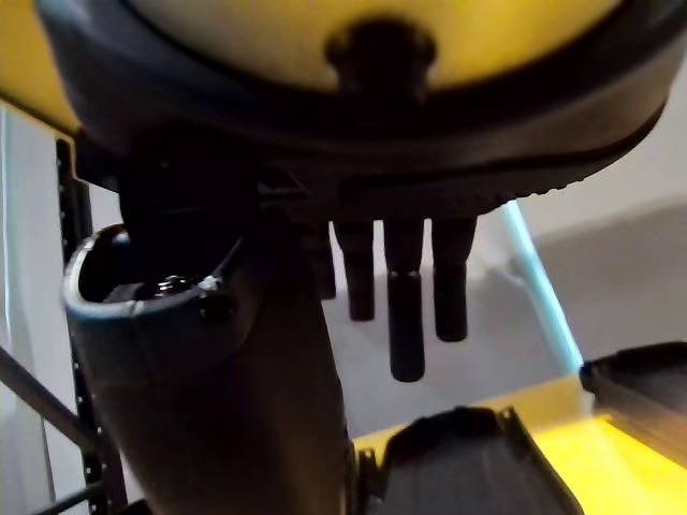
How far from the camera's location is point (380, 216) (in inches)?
3.09

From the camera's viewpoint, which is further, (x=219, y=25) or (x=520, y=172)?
(x=520, y=172)

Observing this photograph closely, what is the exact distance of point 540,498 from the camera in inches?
5.80

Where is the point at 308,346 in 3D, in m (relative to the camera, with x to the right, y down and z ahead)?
(-0.009, 0.018, 0.069)

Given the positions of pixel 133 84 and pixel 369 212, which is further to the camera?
pixel 369 212

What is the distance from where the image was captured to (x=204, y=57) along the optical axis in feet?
0.168

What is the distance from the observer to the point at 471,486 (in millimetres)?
172

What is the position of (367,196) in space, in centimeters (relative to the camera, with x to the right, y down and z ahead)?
(0.4, -1.5, 7.2)

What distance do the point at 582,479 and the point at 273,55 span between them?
27.4 cm

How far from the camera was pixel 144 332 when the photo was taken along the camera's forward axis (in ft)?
0.163

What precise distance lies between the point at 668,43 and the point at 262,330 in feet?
0.259

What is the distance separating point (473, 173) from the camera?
0.068 meters

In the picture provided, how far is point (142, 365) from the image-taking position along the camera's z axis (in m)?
0.053

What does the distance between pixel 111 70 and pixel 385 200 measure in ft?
0.176

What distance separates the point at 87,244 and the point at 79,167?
0.016 meters

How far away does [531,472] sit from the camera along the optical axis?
159mm

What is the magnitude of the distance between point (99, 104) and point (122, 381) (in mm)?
46

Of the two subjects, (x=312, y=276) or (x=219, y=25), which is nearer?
(x=219, y=25)

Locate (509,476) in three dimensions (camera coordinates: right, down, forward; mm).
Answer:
(81, 109, 164)

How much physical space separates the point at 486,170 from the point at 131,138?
6.8 centimetres

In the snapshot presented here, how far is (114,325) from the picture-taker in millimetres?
50
